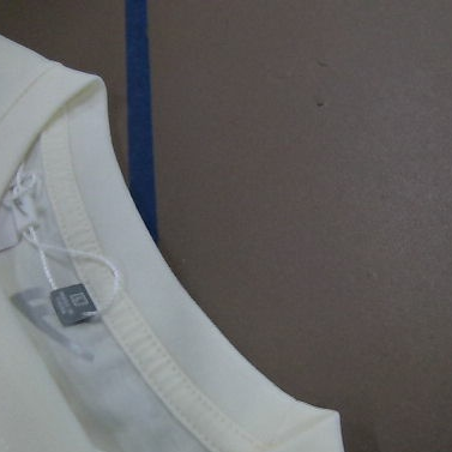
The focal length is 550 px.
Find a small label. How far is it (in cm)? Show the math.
Location: (71, 300)
Endpoints: (56, 311), (88, 295)
Apparent span = sqrt((88 - 56)^2 + (311 - 295)^2) = 36 px
True span: about 1.2 cm
Depth = focal length * true span / apparent span = 550 * 1.2 / 36 = 18.3 cm
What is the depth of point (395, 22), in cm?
24.6
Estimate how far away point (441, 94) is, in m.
0.23
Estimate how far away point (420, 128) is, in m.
0.22
